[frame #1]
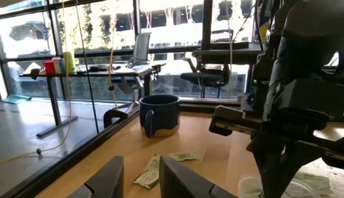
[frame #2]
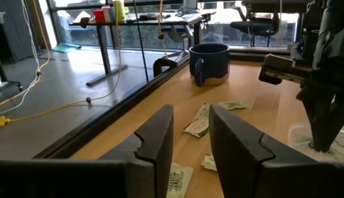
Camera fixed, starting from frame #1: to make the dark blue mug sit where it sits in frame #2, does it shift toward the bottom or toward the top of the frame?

Toward the top

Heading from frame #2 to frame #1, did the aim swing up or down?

Up

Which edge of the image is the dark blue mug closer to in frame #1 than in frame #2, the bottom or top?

Bottom

